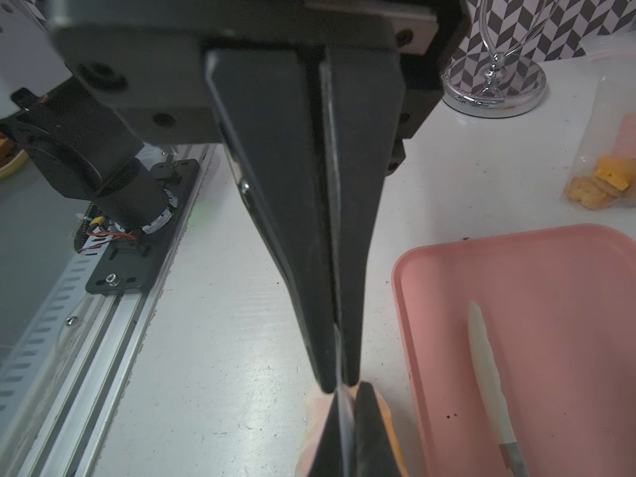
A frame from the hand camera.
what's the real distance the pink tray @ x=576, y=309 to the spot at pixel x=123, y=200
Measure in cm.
Roughly 43 cm in a straight line.
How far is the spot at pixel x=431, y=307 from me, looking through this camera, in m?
It's roughly 0.22 m from the lens.
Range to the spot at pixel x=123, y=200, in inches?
Maybe 12 in.
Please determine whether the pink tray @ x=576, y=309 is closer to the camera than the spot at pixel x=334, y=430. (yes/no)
no
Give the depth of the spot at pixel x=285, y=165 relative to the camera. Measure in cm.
Roughly 6 cm.
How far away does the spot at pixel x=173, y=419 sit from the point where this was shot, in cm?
The camera is 22 cm from the spot at pixel x=173, y=419.
